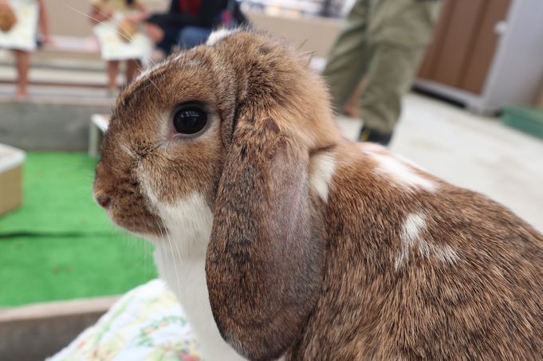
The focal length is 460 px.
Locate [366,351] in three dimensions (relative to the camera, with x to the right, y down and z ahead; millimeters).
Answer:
(137, 248, 660)

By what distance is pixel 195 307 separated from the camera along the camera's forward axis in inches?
31.5

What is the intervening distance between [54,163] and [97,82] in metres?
1.32

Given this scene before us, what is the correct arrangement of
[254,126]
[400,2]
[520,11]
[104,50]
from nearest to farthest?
[254,126]
[400,2]
[104,50]
[520,11]

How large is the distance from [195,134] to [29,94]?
2.60 metres

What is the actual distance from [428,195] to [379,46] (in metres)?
1.77

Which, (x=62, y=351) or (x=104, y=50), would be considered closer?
(x=62, y=351)

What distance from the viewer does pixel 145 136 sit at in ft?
2.39

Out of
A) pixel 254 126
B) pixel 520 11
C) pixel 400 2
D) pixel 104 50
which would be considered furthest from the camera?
pixel 520 11

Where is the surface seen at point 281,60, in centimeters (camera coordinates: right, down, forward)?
(2, -19, 74)

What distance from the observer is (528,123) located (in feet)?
16.3

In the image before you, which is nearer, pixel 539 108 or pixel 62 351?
pixel 62 351

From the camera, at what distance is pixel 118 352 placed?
1.19 metres

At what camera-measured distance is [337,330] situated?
2.28ft

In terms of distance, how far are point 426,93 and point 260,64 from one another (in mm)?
6878

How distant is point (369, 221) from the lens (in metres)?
0.70

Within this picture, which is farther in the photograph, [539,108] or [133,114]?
[539,108]

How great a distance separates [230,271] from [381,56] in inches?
75.8

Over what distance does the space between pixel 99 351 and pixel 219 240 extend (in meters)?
0.76

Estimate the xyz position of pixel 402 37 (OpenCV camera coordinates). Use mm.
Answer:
(644, -703, 2248)

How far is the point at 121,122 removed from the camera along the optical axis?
0.76m

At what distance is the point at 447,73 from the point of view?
6.48m

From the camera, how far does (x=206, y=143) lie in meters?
0.71
